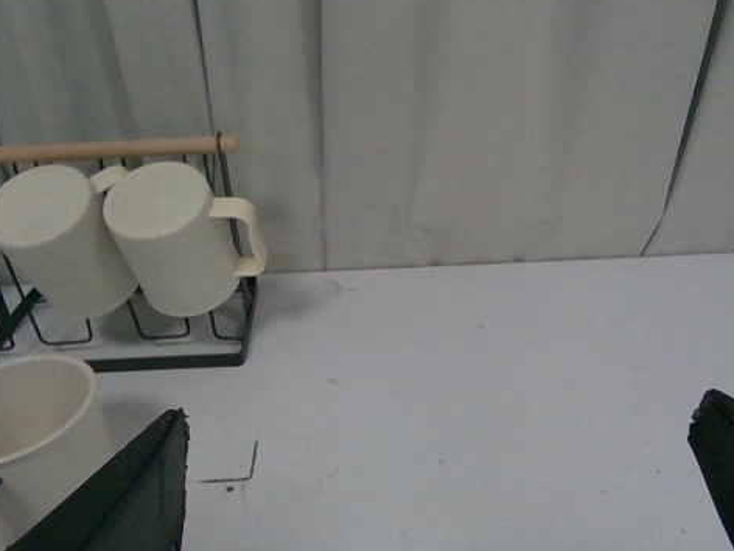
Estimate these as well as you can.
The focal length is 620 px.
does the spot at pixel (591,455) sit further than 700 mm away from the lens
No.
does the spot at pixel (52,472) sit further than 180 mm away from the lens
Yes.
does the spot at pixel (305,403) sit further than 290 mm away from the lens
Yes.
